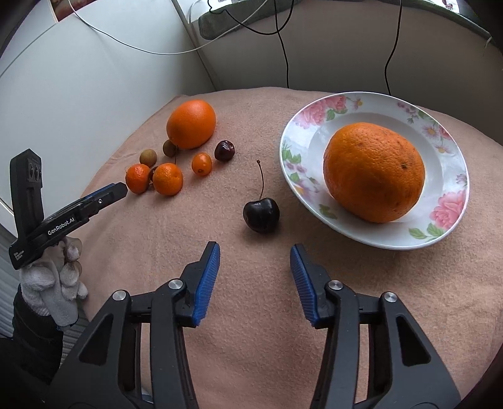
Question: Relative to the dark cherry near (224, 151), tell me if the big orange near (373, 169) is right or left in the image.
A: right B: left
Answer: A

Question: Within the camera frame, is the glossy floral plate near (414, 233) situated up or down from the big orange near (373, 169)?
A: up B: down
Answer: B

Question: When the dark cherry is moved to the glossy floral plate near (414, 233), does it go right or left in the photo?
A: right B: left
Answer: A

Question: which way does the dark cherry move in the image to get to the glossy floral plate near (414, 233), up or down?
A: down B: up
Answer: A

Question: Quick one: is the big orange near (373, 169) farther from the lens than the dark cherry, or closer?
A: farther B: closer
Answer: B

